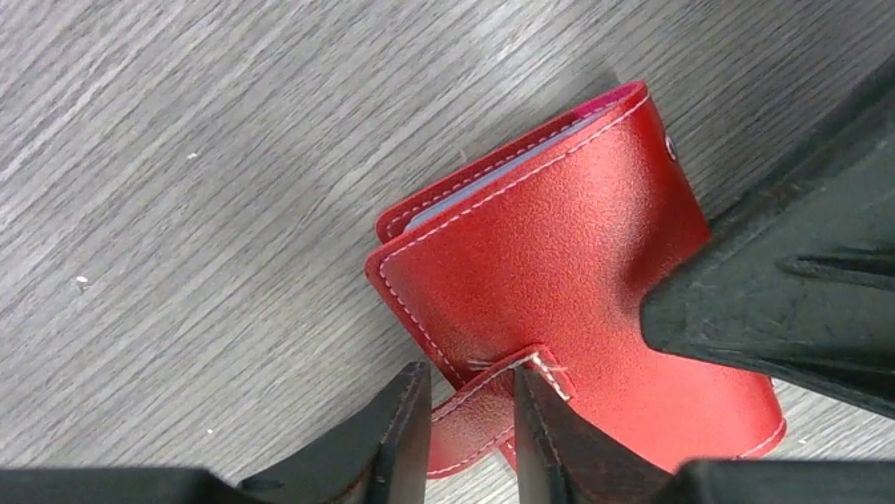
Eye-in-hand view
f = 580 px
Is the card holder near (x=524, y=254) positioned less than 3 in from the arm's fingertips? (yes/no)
Yes.
